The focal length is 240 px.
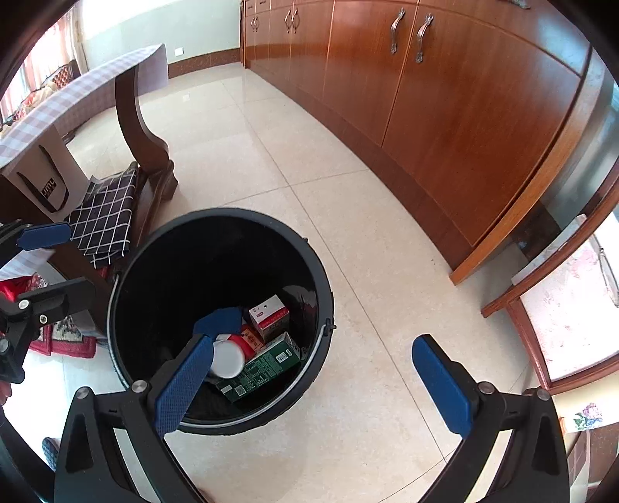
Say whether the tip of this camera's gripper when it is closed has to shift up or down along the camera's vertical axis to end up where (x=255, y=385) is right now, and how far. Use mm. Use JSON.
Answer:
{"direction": "down", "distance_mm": 132}

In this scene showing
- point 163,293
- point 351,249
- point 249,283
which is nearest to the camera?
point 163,293

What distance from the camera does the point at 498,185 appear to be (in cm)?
32.9

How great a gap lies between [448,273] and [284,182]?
0.52m

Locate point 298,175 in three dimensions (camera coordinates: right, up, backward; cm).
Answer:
(-4.2, 27.6, -67.8)

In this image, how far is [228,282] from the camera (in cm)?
37.0

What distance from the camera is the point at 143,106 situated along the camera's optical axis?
1.13m

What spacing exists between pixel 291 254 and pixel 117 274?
0.681 feet

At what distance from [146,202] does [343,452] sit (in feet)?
2.26

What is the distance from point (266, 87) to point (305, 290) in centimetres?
147.7

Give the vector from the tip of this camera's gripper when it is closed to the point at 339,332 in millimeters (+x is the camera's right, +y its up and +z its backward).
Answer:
(51, -91, -316)

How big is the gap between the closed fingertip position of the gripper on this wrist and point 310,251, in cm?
12.4

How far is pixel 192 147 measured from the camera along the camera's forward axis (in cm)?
75.4

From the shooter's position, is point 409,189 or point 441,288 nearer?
point 441,288

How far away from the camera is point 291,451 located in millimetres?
323

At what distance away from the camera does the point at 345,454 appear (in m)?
0.32

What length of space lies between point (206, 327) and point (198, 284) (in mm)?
81

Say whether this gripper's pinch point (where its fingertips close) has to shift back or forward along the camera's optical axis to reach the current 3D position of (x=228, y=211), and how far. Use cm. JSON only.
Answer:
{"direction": "forward", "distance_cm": 13.2}

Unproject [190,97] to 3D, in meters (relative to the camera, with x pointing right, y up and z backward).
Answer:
(-0.802, 1.116, -1.112)

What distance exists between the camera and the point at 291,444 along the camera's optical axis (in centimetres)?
33.0

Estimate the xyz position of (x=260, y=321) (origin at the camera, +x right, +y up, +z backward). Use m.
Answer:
(-0.074, -0.078, -0.329)

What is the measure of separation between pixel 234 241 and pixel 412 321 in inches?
15.31

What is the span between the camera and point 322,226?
1.901 feet

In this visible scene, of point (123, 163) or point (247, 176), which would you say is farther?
point (123, 163)

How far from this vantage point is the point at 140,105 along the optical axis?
1.16 m

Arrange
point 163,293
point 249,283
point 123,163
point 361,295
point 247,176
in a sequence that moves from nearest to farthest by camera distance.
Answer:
point 163,293
point 249,283
point 361,295
point 247,176
point 123,163

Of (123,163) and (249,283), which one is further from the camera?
(123,163)
